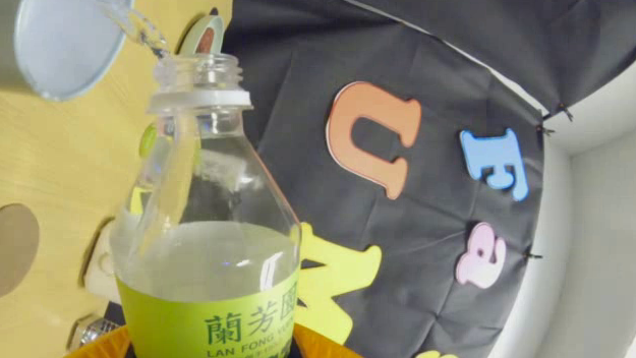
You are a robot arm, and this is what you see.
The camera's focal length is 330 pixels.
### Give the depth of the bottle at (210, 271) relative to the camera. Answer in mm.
81

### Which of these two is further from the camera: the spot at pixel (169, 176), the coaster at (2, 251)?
coaster at (2, 251)

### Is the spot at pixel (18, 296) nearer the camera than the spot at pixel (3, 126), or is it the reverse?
spot at pixel (3, 126)

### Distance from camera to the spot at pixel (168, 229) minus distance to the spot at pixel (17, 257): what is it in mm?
-149

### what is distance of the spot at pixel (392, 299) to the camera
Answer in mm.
857

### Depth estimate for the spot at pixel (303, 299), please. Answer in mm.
773

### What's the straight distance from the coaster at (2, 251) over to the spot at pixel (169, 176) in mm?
290

